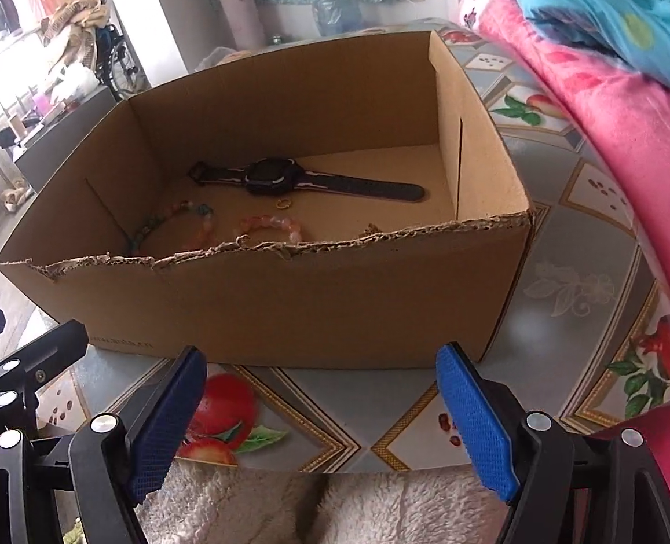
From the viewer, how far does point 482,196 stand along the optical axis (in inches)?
6.13

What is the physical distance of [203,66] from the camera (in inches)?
62.40

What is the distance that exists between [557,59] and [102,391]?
62.4 centimetres

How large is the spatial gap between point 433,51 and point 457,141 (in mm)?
84

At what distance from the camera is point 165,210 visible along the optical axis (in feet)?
1.03

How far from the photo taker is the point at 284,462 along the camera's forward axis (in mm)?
172

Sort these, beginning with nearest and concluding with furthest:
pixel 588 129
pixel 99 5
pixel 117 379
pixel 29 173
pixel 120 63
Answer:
1. pixel 117 379
2. pixel 588 129
3. pixel 29 173
4. pixel 99 5
5. pixel 120 63

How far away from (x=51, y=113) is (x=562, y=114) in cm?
178.1

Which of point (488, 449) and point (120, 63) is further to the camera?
point (120, 63)

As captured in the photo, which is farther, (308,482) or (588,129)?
(588,129)

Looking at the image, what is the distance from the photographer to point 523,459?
6.5 cm

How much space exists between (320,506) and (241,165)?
313mm

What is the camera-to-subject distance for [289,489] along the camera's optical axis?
7.51 inches

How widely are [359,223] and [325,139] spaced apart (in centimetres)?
10.4

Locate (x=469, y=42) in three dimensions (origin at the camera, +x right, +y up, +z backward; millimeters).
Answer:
(219, 363, -452)

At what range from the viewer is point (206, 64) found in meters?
1.60

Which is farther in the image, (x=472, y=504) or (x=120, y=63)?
(x=120, y=63)

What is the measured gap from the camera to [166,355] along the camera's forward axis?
0.703 ft

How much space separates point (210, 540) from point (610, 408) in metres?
0.24

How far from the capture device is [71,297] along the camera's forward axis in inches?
6.25

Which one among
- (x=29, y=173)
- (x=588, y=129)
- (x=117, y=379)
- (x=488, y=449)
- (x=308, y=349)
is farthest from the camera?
(x=29, y=173)

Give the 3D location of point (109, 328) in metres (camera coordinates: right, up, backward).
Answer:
(-0.141, -0.037, -0.189)

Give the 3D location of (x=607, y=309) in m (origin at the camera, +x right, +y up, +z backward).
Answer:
(0.161, -0.024, -0.164)
